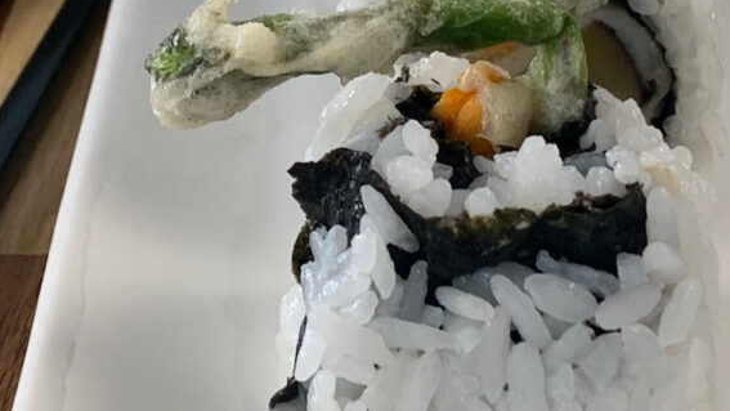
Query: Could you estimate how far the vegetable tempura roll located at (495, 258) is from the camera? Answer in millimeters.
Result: 193 millimeters.
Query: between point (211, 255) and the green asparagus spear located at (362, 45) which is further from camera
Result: Point (211, 255).
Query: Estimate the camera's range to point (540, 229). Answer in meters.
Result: 0.19 meters.
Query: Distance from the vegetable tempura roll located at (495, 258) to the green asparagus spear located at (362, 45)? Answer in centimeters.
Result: 3 centimeters.
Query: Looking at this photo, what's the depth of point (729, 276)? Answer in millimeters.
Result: 237 millimeters.
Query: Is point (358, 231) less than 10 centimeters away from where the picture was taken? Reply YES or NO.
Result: NO.
